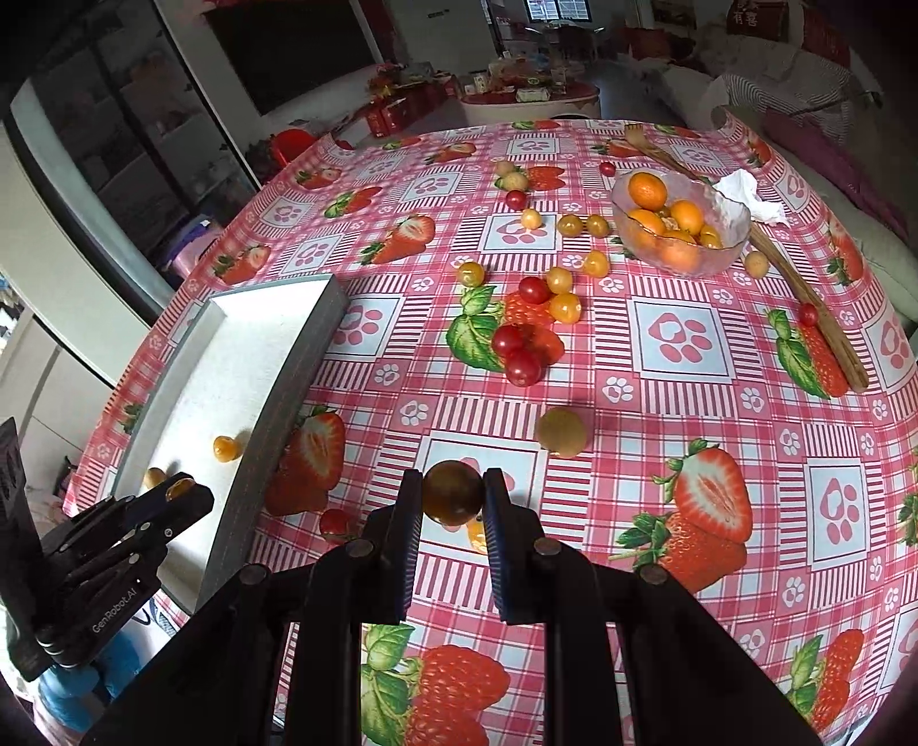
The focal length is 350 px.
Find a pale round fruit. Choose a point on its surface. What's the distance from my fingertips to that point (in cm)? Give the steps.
Where the fingertips would meet: at (453, 489), depth ≈ 12.9 cm
Pale round fruit: at (562, 434), depth ≈ 17.4 cm
Ahead = object depth - fingertip depth = 17.4 - 12.9 = 4.5 cm
Right of the fingertips ≈ 5.6 cm
Down from the fingertips ≈ -1.5 cm
Distance = √(ahead² + right² + down²) = √(4.5² + 5.6² + (-1.5)²) = 7.3 cm
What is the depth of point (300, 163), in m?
0.51
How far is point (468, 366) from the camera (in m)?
0.24
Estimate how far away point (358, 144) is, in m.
2.34
